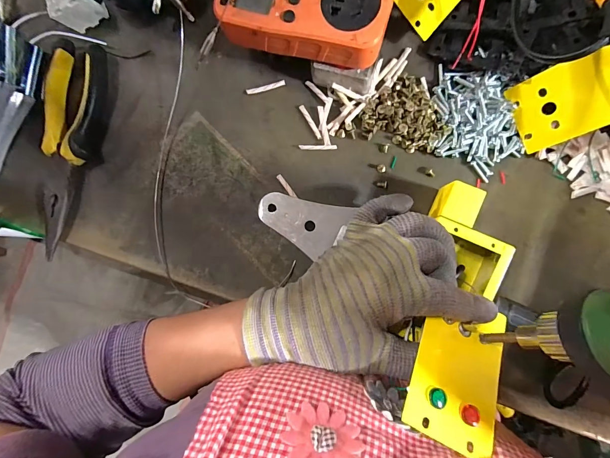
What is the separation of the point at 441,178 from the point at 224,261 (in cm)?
21.2

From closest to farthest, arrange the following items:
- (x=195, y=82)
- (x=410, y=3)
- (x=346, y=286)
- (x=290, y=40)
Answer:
(x=346, y=286), (x=290, y=40), (x=410, y=3), (x=195, y=82)

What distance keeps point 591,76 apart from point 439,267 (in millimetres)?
193

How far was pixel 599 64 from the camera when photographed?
23.5 cm

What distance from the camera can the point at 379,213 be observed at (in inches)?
9.52

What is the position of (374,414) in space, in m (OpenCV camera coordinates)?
(0.041, 0.108, 0.184)

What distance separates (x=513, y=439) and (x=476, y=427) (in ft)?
0.11

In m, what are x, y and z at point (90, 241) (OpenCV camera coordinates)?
(-0.198, 0.011, 0.292)

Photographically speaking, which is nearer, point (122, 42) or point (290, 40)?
point (290, 40)

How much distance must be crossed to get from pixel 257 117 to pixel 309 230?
0.12 m

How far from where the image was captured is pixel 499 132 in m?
0.27

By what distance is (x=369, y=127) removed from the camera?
0.932 ft

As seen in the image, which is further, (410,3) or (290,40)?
(410,3)

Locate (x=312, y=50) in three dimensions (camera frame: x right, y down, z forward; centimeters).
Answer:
(0.6, -13.7, 24.2)

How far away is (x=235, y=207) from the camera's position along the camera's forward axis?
29.1cm

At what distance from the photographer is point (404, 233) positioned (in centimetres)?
22.1

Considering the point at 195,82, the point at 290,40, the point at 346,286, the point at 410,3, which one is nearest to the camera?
the point at 346,286

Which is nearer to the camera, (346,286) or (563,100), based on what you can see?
(346,286)

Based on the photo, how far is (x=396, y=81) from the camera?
28.5 cm

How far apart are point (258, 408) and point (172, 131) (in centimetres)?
24.4

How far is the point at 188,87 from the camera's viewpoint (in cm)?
29.6

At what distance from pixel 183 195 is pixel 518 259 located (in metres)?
0.31

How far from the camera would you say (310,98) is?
292mm
